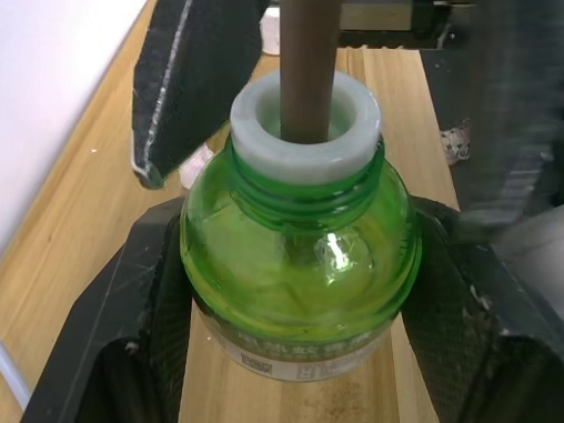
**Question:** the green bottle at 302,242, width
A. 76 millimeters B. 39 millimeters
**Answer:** B

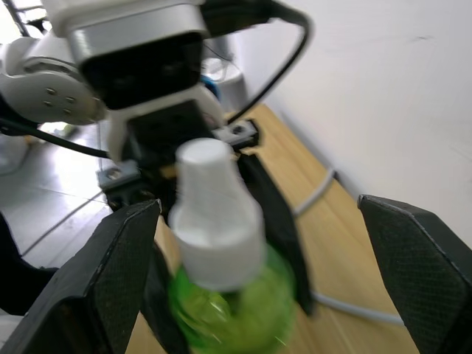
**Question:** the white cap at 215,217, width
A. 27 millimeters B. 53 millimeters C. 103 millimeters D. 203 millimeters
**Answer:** A

